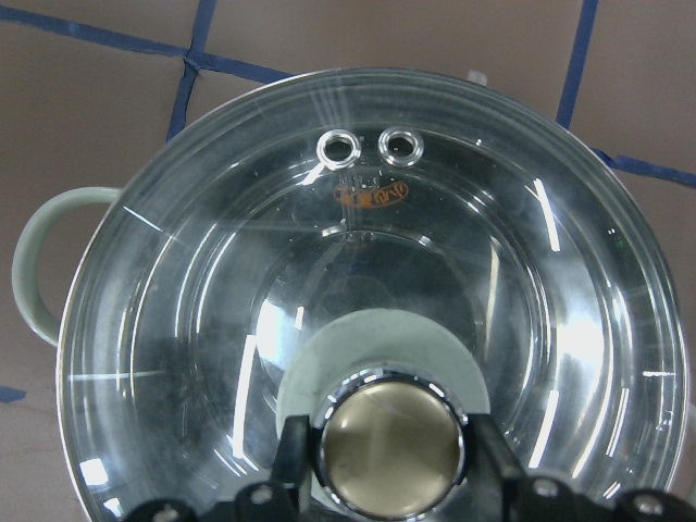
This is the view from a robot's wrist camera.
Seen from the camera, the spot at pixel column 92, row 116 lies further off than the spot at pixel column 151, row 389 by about 12.1 cm.
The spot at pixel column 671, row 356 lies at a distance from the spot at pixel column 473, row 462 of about 9.9 cm.
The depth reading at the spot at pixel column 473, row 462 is 14.4 cm.
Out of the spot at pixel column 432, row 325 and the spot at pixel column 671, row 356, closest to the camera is the spot at pixel column 432, row 325.
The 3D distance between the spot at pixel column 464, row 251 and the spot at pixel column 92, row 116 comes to 25.3 cm.
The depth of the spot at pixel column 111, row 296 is 18.7 cm.
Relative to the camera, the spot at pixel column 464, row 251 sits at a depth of 21.2 cm.
